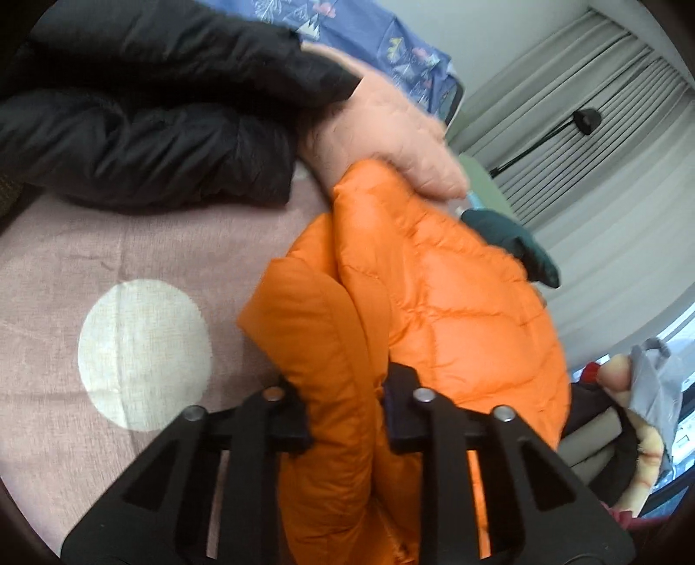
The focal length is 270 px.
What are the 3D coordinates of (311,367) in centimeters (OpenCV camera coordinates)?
(-1.2, 2.9, 8.0)

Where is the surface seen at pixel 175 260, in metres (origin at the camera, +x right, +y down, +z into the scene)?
(-0.091, -0.008, 0.116)

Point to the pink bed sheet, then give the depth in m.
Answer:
(152, 243), 0.109 m

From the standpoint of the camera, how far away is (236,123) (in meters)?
0.11

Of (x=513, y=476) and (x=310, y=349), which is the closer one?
(x=513, y=476)

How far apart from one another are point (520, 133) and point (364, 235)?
1501mm

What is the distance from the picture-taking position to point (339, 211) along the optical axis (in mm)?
138

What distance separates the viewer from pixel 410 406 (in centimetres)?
7.8

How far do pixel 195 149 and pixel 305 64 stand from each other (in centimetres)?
8.5

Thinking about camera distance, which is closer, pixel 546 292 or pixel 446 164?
pixel 446 164

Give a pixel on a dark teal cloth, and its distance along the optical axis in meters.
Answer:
[513, 239], 0.531 meters

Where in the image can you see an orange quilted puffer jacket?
(434, 304)

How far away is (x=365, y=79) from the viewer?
20.2cm

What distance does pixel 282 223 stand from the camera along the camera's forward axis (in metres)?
0.18

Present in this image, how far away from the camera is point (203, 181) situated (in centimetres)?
11.0

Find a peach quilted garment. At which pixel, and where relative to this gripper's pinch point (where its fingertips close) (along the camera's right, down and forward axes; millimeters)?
[400, 126], offset (41, -159, 63)

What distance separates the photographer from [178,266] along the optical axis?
116 millimetres

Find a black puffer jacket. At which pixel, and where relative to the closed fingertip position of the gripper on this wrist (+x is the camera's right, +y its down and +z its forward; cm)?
[152,113], offset (-8.4, -10.4, -5.8)

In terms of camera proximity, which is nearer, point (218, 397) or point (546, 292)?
point (218, 397)

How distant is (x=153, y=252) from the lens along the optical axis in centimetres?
10.8

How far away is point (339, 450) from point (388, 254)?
0.10m

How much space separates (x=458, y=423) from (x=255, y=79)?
167mm
